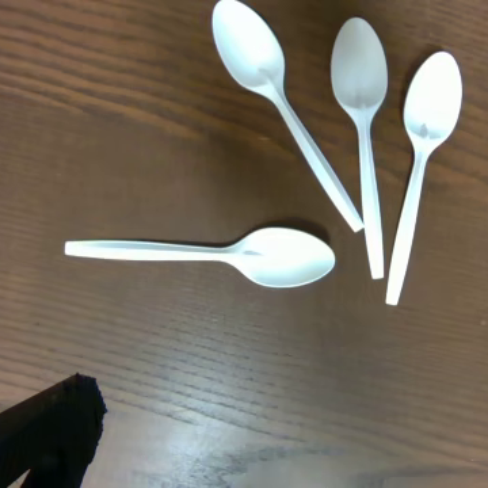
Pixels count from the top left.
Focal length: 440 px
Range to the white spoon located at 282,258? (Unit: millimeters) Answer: 281mm.
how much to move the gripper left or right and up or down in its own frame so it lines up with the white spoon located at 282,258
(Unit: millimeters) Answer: 13mm to the left and 59mm down.
